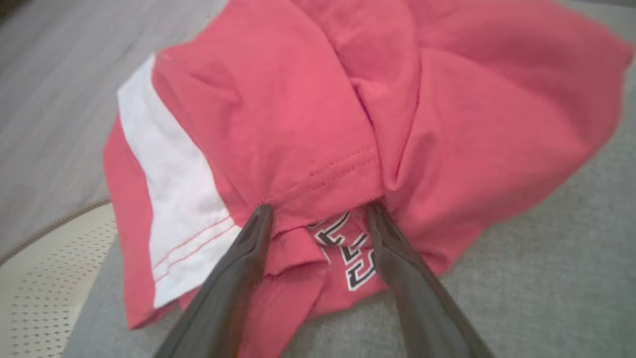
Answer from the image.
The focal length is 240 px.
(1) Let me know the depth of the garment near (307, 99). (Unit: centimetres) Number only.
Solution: 10.4
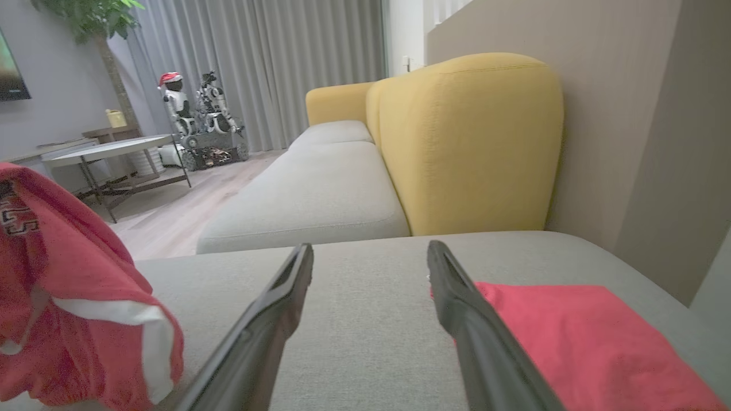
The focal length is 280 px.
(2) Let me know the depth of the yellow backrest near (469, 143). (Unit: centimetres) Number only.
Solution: 58.5
